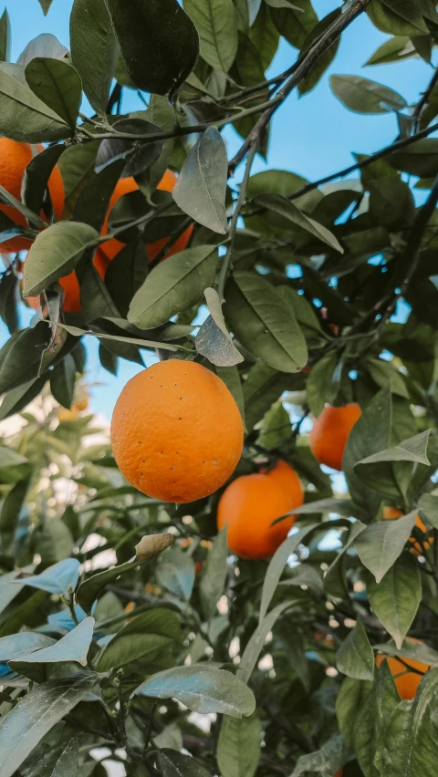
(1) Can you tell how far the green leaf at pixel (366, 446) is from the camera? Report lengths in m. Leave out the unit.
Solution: 0.617
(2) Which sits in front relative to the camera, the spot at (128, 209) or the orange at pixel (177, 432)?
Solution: orange at pixel (177, 432)
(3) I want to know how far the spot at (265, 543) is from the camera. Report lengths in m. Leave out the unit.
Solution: 0.698
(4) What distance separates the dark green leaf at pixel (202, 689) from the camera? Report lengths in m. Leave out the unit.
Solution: 0.489
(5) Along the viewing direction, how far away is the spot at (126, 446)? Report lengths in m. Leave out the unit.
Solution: 0.519
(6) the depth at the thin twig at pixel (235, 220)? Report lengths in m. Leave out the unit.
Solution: 0.556
